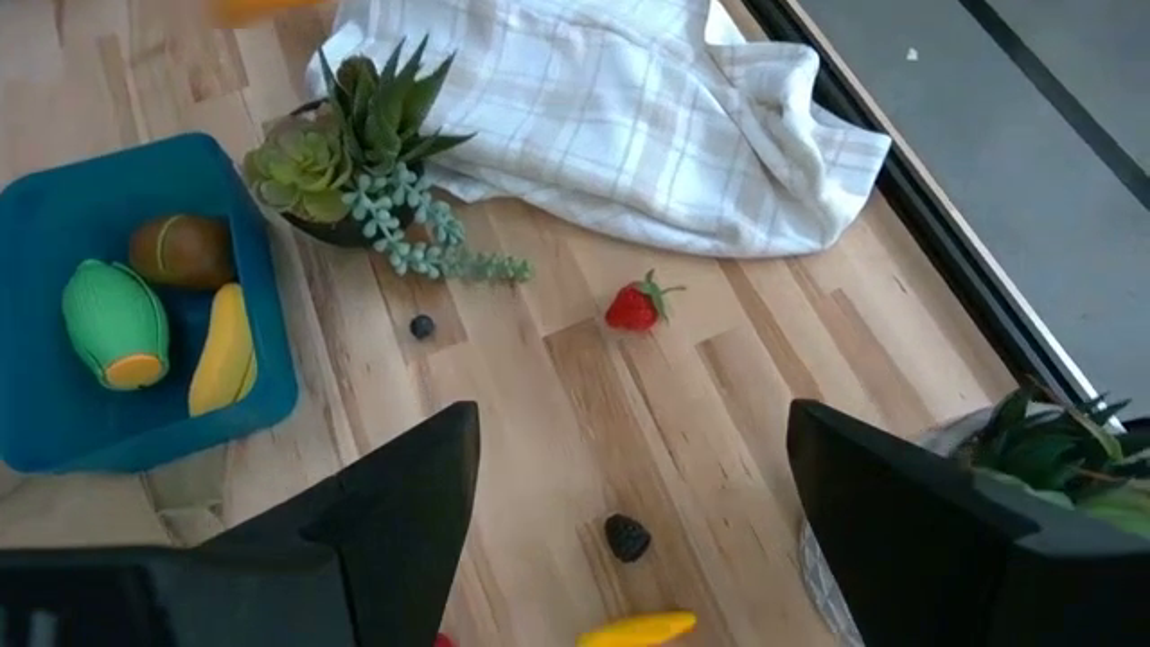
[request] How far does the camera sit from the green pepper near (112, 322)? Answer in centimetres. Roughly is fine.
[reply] 34cm.
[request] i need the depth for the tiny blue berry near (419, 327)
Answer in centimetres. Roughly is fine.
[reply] 38cm.
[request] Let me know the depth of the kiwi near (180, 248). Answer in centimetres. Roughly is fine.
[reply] 35cm.
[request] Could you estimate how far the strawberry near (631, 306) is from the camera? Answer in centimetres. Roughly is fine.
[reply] 37cm.
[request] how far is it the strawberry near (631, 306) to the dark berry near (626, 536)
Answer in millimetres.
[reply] 138mm.
